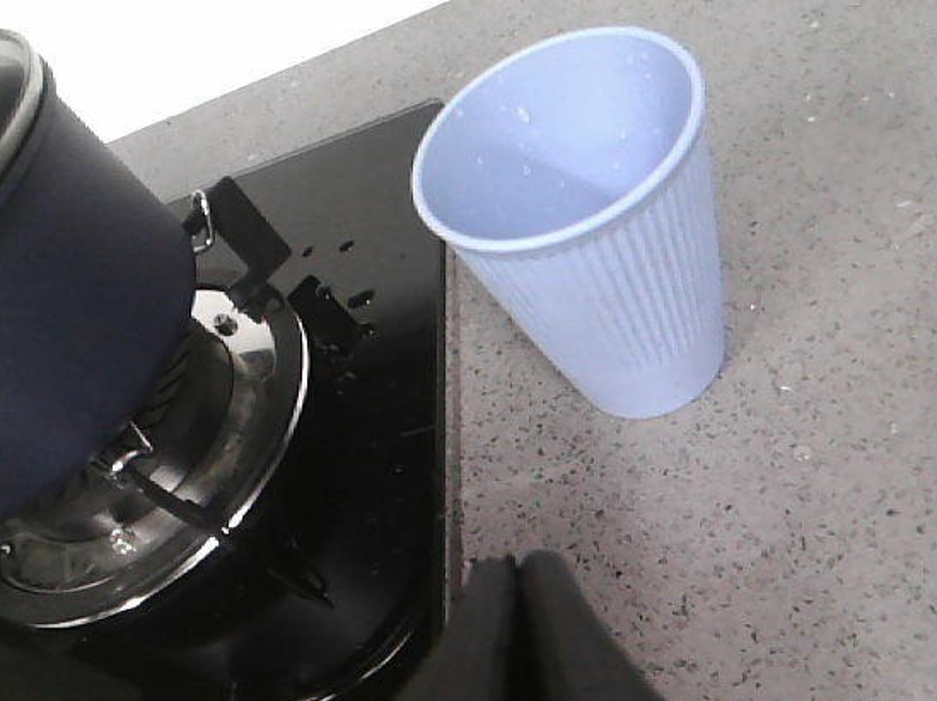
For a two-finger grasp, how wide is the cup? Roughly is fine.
8 centimeters
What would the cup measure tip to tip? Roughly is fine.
11 centimeters
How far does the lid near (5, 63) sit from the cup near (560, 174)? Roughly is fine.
20 centimeters
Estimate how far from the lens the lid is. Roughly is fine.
29 centimeters
